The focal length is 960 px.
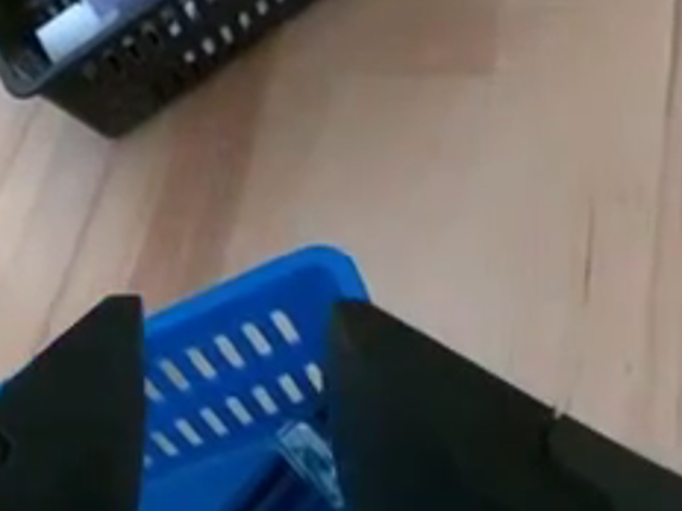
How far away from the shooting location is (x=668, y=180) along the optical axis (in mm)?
262

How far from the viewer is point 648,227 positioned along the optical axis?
25.8cm

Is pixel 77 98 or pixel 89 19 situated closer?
pixel 77 98

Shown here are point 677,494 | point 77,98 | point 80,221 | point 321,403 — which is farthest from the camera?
point 80,221

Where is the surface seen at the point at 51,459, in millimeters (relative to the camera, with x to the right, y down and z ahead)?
(-21, 15, 67)

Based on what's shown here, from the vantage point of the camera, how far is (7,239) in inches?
11.87

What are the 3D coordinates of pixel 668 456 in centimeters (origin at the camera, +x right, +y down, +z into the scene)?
(7.1, 4.4, 23.3)

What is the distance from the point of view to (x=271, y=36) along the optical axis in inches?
12.39

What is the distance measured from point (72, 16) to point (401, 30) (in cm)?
10.8

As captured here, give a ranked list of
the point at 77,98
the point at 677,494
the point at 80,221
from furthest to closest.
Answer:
the point at 80,221 → the point at 77,98 → the point at 677,494

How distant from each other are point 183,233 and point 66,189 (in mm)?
49

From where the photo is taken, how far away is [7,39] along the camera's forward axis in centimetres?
28.2

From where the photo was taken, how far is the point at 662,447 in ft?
0.768

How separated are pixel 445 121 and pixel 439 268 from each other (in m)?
0.047

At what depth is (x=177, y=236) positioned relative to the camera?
0.287 metres

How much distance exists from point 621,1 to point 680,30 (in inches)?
0.75

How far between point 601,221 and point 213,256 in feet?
0.346

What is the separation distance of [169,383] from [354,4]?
0.151m

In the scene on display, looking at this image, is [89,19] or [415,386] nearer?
[415,386]

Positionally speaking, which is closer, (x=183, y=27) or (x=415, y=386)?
(x=415, y=386)

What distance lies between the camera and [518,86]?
285mm

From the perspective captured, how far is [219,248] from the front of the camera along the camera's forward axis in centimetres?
28.2

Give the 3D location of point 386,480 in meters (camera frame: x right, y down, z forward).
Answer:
(0.004, 0.020, 0.090)
